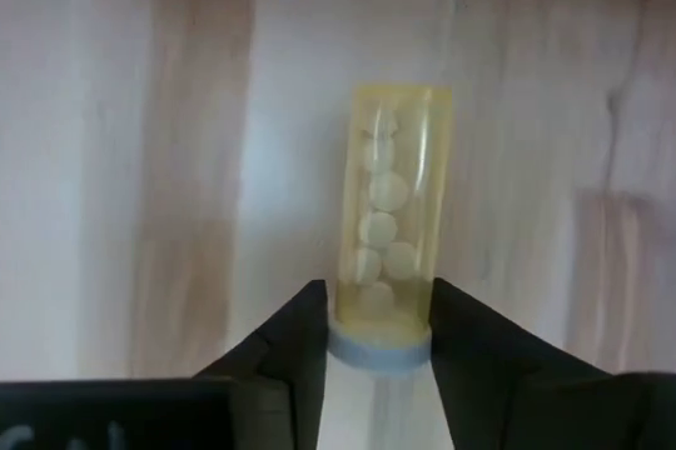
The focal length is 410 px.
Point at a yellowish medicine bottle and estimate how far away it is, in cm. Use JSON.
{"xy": [393, 214], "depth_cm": 9.4}
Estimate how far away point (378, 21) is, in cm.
10.2
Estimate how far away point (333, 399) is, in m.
0.117
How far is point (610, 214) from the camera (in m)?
0.109
